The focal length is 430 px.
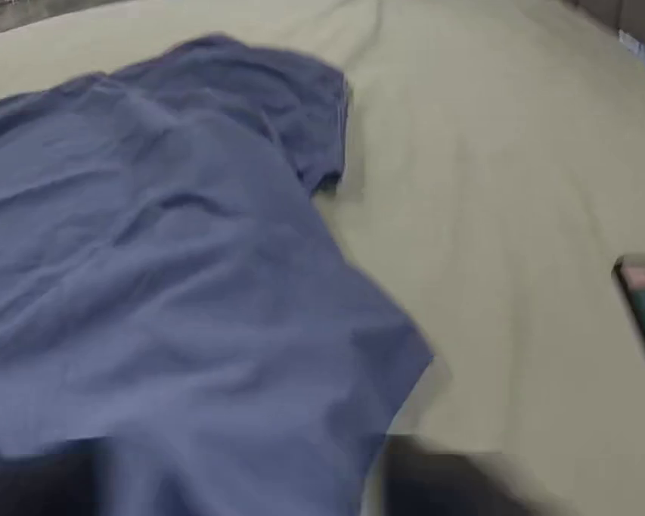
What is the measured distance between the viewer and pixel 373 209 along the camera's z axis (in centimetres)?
26.1

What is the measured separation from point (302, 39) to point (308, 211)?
36.4 centimetres

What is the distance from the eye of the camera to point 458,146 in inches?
12.54

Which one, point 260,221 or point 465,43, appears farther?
point 465,43

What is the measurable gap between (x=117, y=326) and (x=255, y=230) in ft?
0.270

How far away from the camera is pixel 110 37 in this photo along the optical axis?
23.10 inches

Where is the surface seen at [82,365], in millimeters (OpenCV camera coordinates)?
(-104, 48, 164)

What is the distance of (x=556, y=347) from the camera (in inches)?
7.58

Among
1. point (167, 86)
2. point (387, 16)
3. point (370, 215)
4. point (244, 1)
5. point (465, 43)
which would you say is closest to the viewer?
point (370, 215)

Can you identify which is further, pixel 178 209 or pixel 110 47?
pixel 110 47

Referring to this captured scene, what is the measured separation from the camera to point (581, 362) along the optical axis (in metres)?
0.186

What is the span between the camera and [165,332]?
17.4 cm

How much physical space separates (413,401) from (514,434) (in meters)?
0.046

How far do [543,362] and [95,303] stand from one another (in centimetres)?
21.5

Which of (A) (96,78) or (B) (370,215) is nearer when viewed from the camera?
(B) (370,215)

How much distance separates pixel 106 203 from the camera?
25.0 cm

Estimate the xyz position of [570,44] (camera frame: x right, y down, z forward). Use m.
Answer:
(0.407, -0.327, 0.567)

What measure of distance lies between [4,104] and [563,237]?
0.552 metres

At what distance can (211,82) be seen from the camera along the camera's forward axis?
36.5cm

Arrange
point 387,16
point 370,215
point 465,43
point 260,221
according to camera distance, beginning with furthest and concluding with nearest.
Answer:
point 387,16
point 465,43
point 370,215
point 260,221

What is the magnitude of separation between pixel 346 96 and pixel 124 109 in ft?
0.636

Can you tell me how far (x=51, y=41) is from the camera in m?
0.629

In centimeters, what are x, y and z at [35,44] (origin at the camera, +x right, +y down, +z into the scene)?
(-53.0, -42.1, 63.0)
